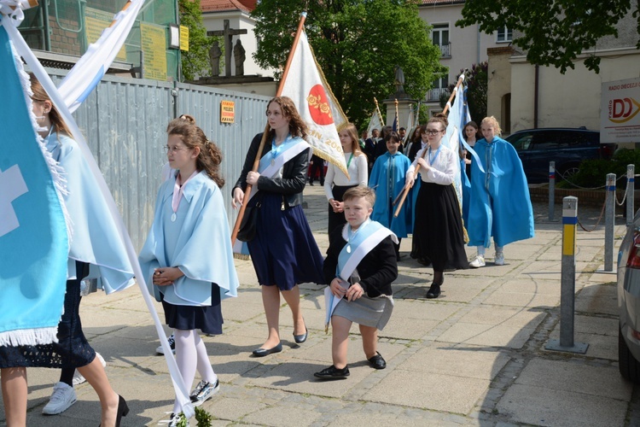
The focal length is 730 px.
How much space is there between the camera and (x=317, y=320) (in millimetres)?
6535

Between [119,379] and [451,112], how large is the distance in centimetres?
570

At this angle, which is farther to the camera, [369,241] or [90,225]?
[369,241]

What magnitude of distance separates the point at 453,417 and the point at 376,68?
3249cm

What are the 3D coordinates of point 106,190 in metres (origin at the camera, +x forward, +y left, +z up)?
(3.22, 0.94, 0.10)

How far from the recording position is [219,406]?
433 centimetres

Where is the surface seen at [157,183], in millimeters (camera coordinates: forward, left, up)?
(8930, 1984, 370)

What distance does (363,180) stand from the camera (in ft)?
25.8

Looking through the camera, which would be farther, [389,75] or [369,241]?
[389,75]

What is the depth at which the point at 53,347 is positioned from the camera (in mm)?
3473

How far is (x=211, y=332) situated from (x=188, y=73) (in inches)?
1533

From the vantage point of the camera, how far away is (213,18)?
5197cm

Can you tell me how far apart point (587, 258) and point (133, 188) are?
583cm

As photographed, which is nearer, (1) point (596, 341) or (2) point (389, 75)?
(1) point (596, 341)

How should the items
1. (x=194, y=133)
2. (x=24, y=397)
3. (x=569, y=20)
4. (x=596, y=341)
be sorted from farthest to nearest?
1. (x=569, y=20)
2. (x=596, y=341)
3. (x=194, y=133)
4. (x=24, y=397)

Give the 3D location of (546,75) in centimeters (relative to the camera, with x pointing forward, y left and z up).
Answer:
(2522, -781, 475)

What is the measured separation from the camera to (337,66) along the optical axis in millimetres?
35688

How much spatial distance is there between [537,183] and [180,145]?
56.4 ft

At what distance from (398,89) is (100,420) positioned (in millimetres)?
22393

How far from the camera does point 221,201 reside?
13.6ft

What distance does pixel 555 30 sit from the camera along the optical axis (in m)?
16.6

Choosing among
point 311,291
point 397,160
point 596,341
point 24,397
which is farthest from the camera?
point 397,160

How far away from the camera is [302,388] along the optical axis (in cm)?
466
